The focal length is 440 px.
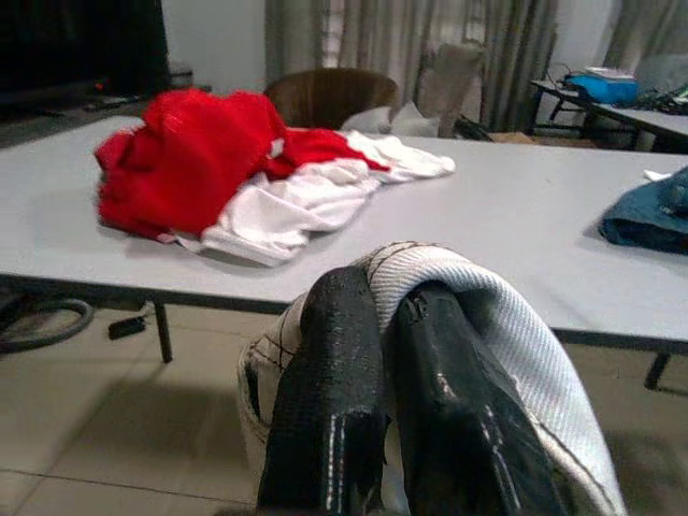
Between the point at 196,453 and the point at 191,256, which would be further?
the point at 196,453

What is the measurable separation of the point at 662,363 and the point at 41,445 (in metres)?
1.550

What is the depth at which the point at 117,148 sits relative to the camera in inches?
17.52

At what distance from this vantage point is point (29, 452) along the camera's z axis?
91.3 centimetres

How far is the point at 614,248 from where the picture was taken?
0.444 meters

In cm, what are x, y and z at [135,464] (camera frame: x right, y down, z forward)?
(-43.4, 42.2, 89.7)

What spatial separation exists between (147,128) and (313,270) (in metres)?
0.218

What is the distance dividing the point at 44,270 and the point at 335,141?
15.54 inches

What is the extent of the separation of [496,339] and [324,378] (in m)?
0.043

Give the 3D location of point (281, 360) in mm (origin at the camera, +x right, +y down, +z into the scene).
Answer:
(-15, 24, 104)

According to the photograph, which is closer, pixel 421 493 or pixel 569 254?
pixel 421 493

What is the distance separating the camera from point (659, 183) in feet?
1.589

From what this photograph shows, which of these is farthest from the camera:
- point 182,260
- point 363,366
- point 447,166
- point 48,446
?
point 48,446

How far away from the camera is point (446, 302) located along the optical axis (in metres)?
0.078

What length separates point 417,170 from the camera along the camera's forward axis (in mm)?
637

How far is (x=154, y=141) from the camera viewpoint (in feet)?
1.381

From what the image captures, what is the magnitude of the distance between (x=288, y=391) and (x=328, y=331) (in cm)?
1.1

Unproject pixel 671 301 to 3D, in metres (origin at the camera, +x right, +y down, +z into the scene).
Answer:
(0.276, 0.035, 0.367)

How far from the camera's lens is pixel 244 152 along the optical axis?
0.437m

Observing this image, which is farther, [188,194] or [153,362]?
[153,362]

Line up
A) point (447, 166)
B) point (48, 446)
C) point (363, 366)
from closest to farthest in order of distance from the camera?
point (363, 366) → point (447, 166) → point (48, 446)

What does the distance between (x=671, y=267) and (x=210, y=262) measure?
17.27 inches

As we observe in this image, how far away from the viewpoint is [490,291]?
3.42 inches
